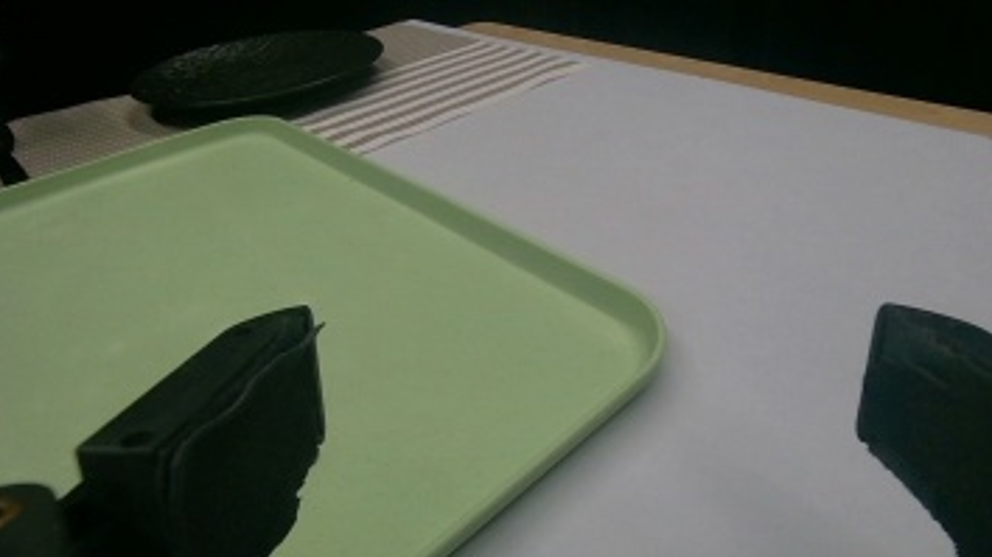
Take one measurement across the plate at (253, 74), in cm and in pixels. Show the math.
Actual span ~ 19.9 cm
Edge pixels: (133, 92), (377, 57)
Span in pixels = sqrt((377 - 133)**2 + (92 - 57)**2) = 246 px
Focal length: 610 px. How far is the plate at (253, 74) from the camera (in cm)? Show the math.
Distance = focal length * actual span / span in pixels = 610 * 19.9 / 246 = 49.3 cm
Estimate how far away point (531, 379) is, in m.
0.218
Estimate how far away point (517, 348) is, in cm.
23.1
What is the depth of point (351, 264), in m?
0.286
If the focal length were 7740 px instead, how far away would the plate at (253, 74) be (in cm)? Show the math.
Distance = focal length * actual span / span in pixels = 7740 * 19.9 / 246 = 626.1 cm
